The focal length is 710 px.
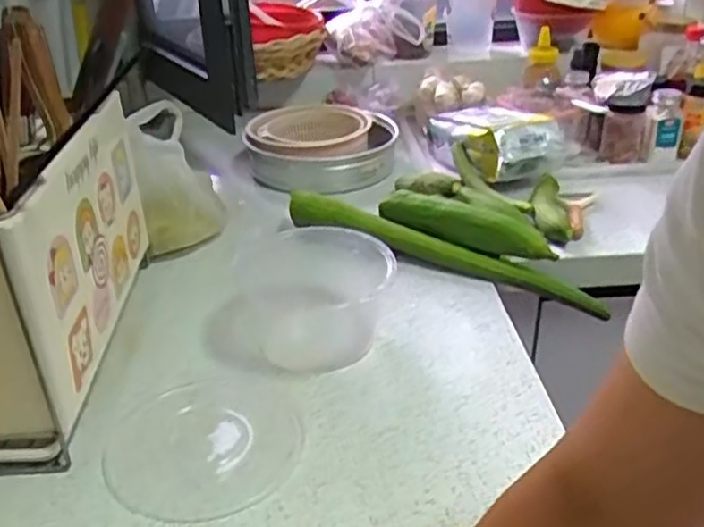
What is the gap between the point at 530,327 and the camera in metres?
1.01

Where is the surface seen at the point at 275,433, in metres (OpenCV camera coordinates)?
(-0.069, 0.154, 0.640)

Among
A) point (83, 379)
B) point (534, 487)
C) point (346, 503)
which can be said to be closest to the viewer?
point (534, 487)

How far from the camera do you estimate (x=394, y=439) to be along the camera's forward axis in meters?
0.63

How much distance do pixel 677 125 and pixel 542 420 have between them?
68.2 centimetres

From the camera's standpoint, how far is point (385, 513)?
1.852ft

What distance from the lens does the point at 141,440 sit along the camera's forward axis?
63.3cm

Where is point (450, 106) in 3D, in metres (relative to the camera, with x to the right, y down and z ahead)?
(0.169, -0.271, 1.215)

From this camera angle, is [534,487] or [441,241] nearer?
[534,487]

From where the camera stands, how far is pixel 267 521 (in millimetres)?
557

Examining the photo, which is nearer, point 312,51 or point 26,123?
point 26,123

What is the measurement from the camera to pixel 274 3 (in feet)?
4.59

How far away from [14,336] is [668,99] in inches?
39.39

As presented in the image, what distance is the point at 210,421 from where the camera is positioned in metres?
0.66

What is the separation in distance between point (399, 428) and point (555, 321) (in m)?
0.45

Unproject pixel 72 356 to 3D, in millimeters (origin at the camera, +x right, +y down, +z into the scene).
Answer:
(-244, 82, 609)

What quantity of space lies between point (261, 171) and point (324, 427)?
549 mm

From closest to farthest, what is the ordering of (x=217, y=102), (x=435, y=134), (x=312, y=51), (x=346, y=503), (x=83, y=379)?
(x=346, y=503), (x=83, y=379), (x=217, y=102), (x=435, y=134), (x=312, y=51)

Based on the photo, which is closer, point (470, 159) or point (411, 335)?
point (411, 335)

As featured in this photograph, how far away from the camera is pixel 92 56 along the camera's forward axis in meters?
0.69

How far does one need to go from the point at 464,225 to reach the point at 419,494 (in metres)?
0.39

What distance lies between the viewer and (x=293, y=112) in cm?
124.3

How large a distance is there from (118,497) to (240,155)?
75.0cm
